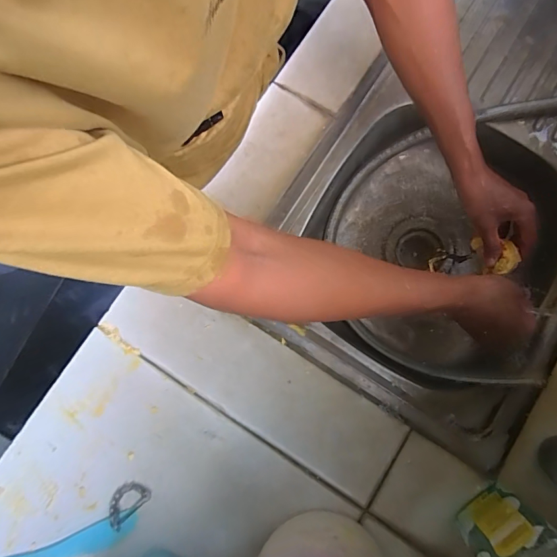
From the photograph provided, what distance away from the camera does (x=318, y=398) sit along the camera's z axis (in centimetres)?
49.2

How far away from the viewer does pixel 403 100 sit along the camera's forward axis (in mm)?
519

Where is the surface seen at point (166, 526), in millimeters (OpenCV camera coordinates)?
(-121, 280, 500)

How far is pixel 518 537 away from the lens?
0.355 metres

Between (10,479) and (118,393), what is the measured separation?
0.153m

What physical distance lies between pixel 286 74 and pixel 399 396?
455mm

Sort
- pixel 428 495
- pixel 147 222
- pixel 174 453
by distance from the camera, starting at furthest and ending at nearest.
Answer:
pixel 174 453 → pixel 428 495 → pixel 147 222

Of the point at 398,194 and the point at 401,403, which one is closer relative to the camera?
the point at 401,403

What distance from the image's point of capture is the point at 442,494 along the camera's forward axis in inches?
18.07

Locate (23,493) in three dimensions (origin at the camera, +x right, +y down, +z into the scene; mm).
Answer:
(-288, 245, 530)

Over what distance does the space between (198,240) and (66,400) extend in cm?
38.5

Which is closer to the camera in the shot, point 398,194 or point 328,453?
point 328,453

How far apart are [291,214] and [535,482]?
0.430m

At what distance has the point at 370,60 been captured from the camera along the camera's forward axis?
1.701ft

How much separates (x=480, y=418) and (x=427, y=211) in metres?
0.312

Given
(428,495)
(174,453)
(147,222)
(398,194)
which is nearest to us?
(147,222)

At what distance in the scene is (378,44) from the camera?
514mm

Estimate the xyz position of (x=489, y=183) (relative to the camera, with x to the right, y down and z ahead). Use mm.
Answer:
(247, -111, 422)

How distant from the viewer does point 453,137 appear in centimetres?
40.5

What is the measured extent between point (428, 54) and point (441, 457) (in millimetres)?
450

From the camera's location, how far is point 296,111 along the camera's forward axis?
52.9 cm

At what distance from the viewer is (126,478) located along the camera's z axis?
0.512 metres
